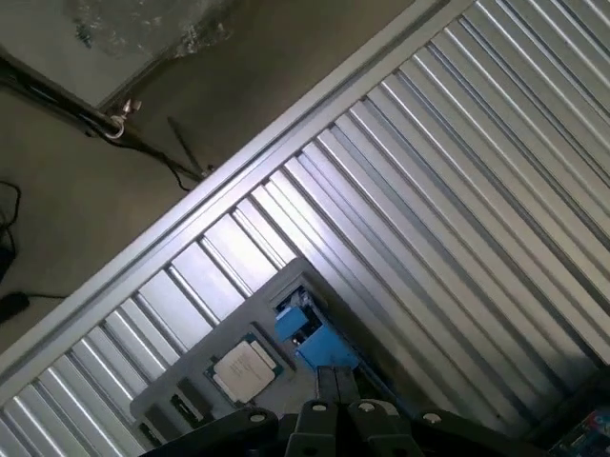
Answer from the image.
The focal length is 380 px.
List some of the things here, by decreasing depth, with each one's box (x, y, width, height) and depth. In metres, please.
clear plastic bag: [65, 0, 168, 58], 1.018 m
blue plastic part: [274, 307, 34, 34], 0.179 m
blue plastic part: [296, 325, 63, 44], 0.179 m

